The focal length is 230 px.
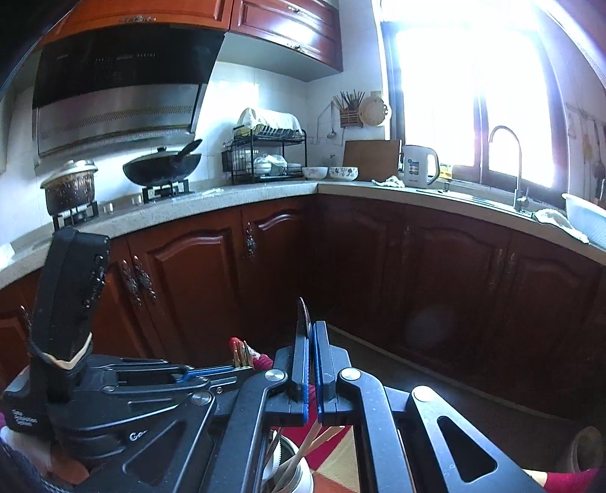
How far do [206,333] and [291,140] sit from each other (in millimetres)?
1151

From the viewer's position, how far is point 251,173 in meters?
1.117

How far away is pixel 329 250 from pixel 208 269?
552 millimetres

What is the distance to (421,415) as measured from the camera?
0.056m

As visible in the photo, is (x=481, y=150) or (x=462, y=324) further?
(x=481, y=150)

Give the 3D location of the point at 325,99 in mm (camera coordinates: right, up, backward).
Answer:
(145, 1218, -1352)

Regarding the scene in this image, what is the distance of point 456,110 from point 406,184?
616mm

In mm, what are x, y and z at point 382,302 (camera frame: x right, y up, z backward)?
(334, -142, -965)

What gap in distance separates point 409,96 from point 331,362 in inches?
63.89

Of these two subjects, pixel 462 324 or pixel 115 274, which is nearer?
pixel 115 274

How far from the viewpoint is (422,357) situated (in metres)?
0.899

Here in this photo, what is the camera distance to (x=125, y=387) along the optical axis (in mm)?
82

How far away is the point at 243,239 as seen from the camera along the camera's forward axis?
2.661 ft

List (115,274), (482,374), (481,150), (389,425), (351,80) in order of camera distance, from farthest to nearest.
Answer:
(351,80) > (481,150) > (482,374) > (115,274) > (389,425)

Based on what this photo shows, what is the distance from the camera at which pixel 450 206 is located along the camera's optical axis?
63.5cm

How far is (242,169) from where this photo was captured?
3.806 feet

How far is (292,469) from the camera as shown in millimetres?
152
